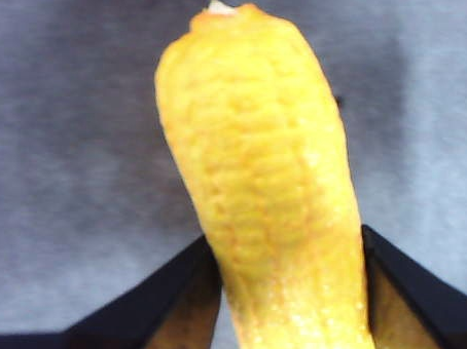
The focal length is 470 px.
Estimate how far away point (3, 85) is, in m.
0.124
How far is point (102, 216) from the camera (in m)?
0.134
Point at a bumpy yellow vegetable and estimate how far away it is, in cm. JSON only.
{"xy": [253, 125], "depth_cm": 10.0}
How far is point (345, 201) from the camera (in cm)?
11.2
